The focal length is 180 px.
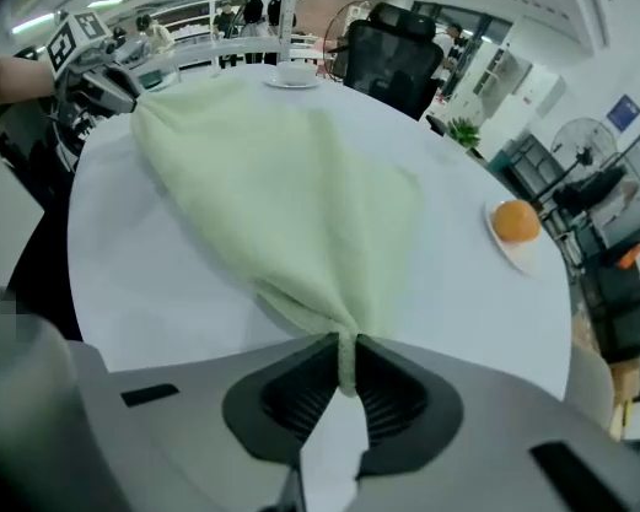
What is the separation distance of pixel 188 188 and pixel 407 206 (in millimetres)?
240

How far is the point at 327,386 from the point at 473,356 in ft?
0.47

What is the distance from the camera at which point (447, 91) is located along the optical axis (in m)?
1.96

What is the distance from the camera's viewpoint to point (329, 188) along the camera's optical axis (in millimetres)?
179

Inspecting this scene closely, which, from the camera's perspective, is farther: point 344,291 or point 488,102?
point 488,102

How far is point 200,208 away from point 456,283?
262 millimetres

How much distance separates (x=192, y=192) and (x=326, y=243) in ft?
0.47

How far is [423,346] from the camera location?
0.13m

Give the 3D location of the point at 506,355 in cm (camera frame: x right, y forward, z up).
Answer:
(19.0, 12.3, -11.0)

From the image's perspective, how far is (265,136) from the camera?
0.695ft

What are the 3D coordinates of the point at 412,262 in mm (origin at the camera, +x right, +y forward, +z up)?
(89, 165, -7)

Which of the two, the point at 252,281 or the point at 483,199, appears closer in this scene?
the point at 252,281

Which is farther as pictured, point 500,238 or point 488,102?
point 488,102

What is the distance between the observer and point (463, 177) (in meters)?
0.25

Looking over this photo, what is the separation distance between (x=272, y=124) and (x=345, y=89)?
1.046 feet

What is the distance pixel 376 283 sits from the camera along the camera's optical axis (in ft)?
0.49

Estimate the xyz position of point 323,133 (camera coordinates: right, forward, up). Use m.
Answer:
(0.001, 0.224, 0.168)

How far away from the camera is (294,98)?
1.031ft

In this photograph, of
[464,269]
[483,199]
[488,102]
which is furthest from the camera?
[488,102]

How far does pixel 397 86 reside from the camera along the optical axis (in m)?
0.70

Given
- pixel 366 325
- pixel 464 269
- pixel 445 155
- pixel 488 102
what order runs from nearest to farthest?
pixel 366 325 → pixel 464 269 → pixel 445 155 → pixel 488 102

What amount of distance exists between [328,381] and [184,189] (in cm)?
21.0

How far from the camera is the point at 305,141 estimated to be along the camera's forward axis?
0.21m
